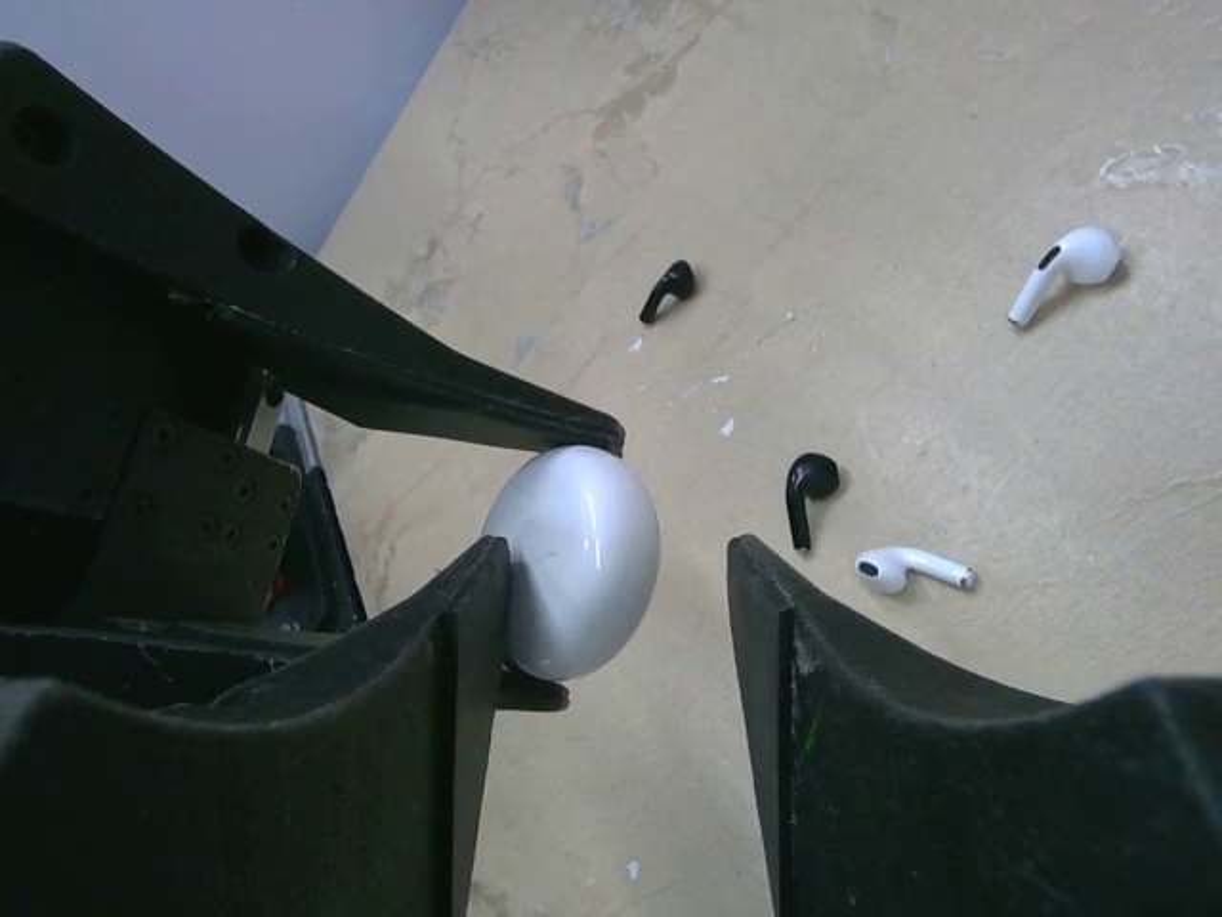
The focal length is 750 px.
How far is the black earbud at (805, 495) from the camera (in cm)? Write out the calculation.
Actual size: about 2.6 cm
Edge pixels: (791, 527), (824, 456)
Size in the image = sqrt((824 - 791)^2 + (527 - 456)^2) = 78 px
Depth = focal length * actual size / size in the image = 750 * 2.6 / 78 = 25.0 cm
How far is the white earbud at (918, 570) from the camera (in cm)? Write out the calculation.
Actual size: about 3.1 cm
Edge pixels: (858, 570), (972, 570)
Size in the image = 972 - 858 = 114 px
Depth = focal length * actual size / size in the image = 750 * 3.1 / 114 = 20.4 cm
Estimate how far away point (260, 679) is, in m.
0.079
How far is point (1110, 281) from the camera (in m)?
0.212
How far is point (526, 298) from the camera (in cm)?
41.2
